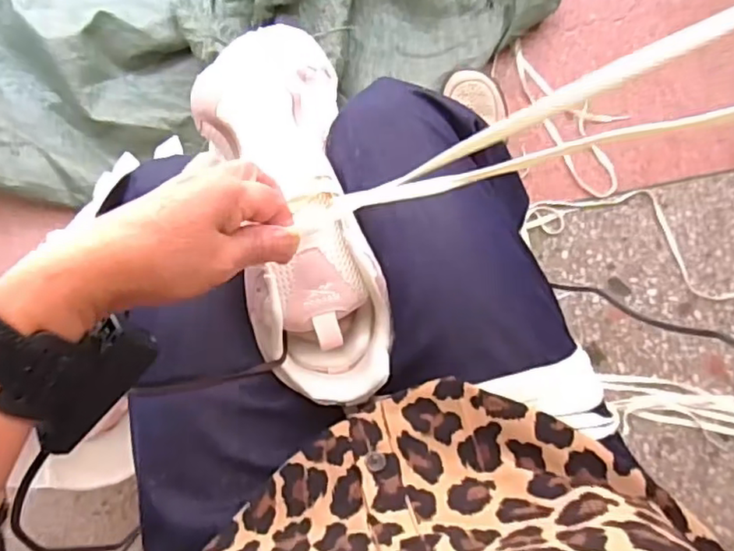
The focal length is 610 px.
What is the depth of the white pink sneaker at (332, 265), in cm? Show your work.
Opposite edges: (249, 31), (337, 404)
Real size parallel to the image plane ≈ 27.8 cm
Size in the image = √((337 − 249)² + (404 − 31)²) = 383 px
Distance from the camera = focal length × real size / size in the image = 610 × 27.8 / 383 = 44.3 cm
